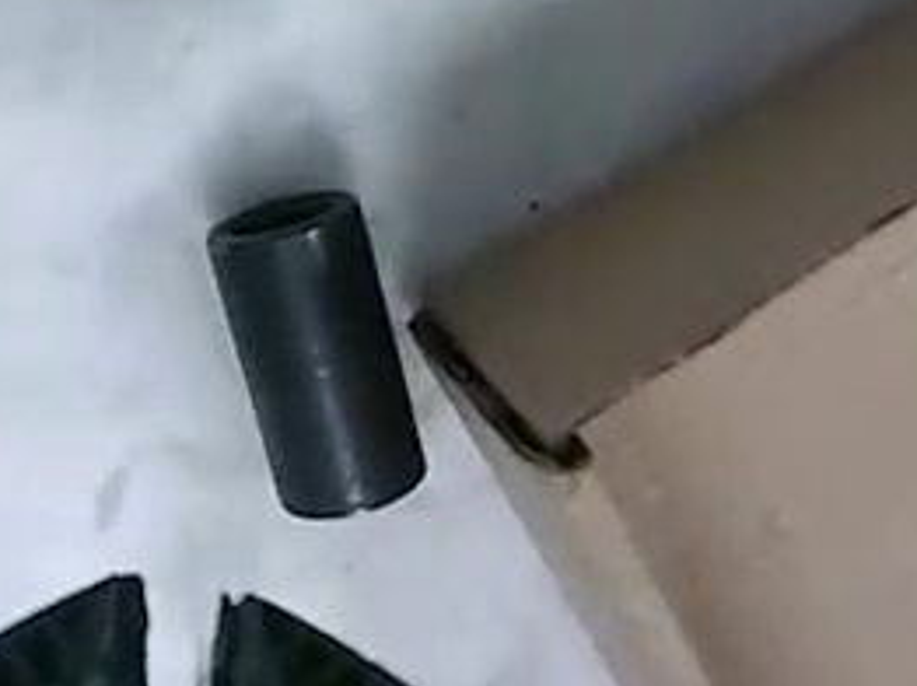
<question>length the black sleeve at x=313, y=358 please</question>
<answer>Approx. 3.6 cm.</answer>
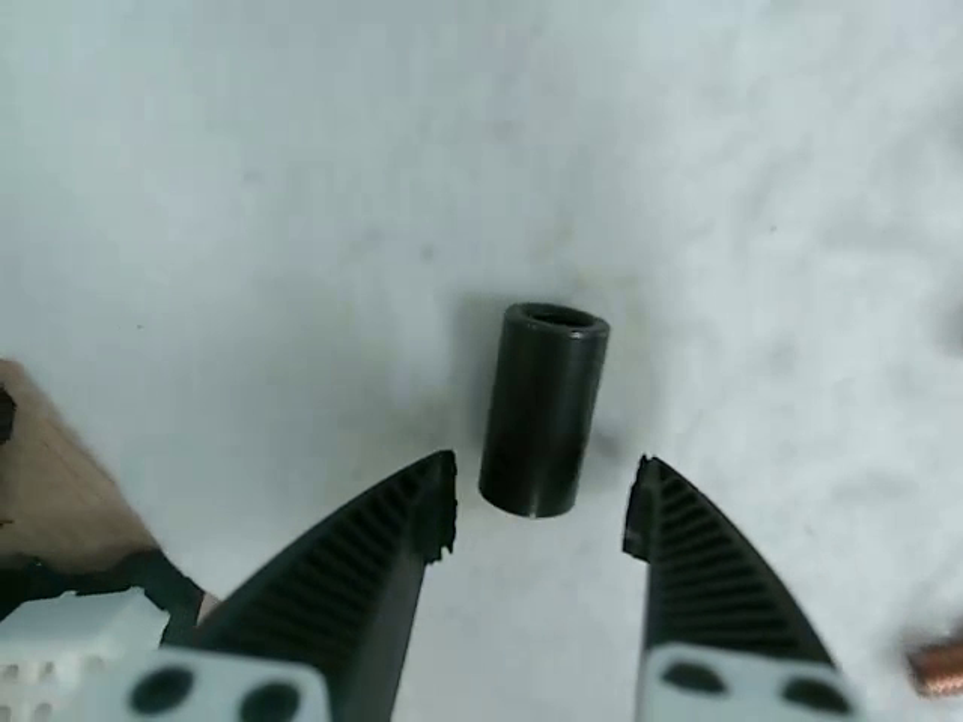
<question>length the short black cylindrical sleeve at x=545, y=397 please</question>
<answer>Approx. 3.6 cm.</answer>
